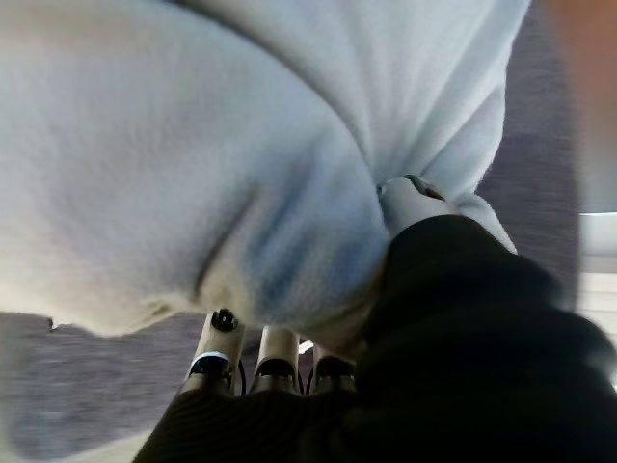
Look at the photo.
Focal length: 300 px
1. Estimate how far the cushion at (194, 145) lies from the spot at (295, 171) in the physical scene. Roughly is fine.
2 cm
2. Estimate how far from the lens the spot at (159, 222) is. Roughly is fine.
6 cm
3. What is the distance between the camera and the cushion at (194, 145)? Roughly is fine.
6 cm
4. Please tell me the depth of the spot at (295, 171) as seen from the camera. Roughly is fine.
7 cm
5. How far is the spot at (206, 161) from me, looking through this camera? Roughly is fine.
6 cm
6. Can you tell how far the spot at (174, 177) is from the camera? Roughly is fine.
6 cm
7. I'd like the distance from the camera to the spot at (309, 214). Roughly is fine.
7 cm
